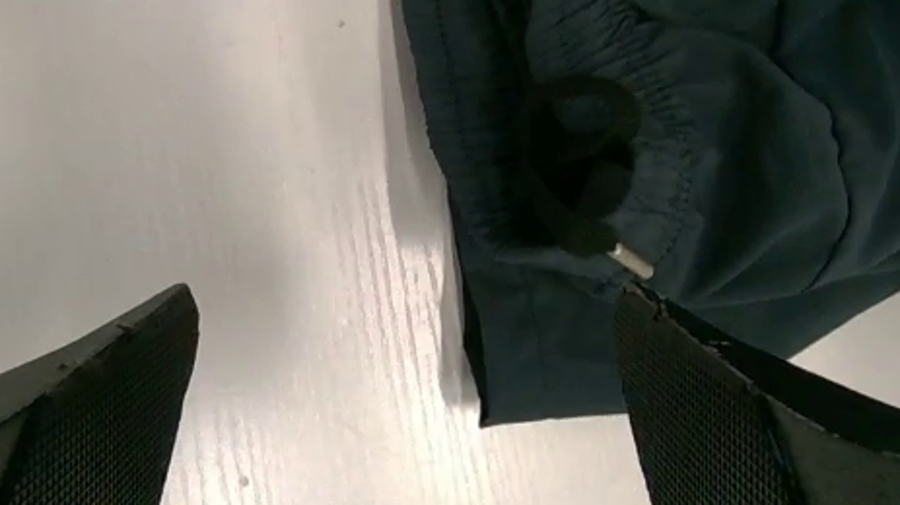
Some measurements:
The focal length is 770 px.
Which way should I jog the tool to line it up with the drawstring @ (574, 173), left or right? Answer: right
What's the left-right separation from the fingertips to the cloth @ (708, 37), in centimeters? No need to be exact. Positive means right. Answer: 10
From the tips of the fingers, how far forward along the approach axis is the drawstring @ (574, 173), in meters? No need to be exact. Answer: 0.07
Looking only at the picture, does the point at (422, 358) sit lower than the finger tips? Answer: yes
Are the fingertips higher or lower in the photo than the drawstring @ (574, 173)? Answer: lower
